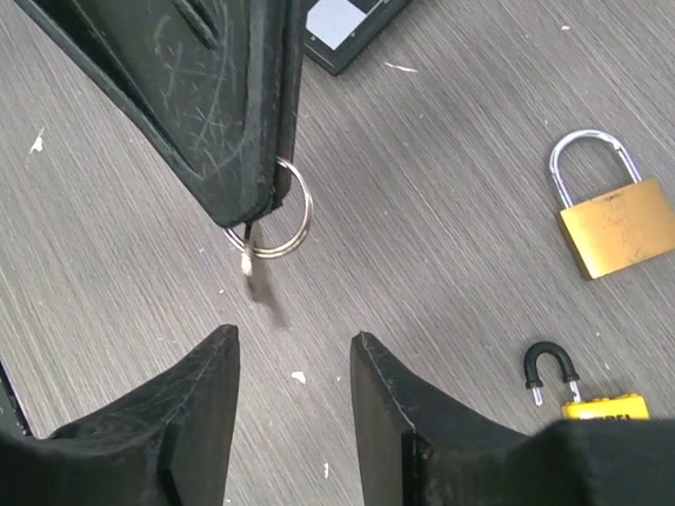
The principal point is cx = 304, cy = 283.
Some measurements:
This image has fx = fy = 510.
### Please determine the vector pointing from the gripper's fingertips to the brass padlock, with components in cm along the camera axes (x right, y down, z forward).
(21.1, -5.3, 18.1)

